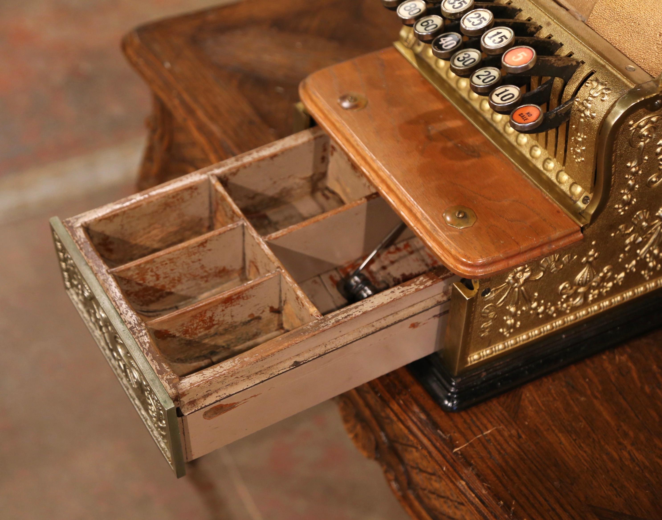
1. teleop here, will the wooden drawer seen at (249, 291) fit between the pads at 18 cm open? Return a boolean.
false
2. How wide is the metal lever where the fingers would close on it in cm?
2.1 cm
3. How far would I have to move to get from the wooden drawer seen at (249, 291) to the metal lever seen at (360, 279) in a straight line in cm?
8.4 cm
